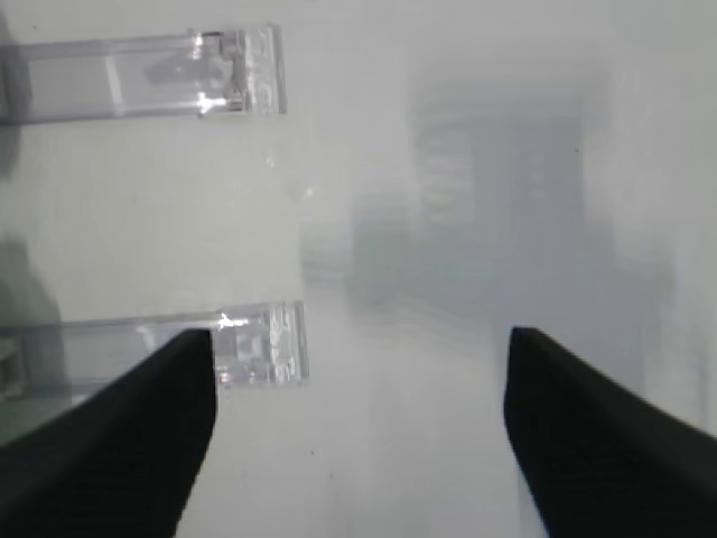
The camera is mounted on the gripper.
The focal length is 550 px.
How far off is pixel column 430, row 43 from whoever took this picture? Its depth is about 239 millimeters.
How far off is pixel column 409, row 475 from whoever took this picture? Its depth is about 266 millimeters.
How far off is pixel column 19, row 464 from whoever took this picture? Its depth is about 68 millimeters.
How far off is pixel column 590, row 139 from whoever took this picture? Its depth is about 246 millimeters.
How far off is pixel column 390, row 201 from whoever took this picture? Its depth is about 248 millimeters.
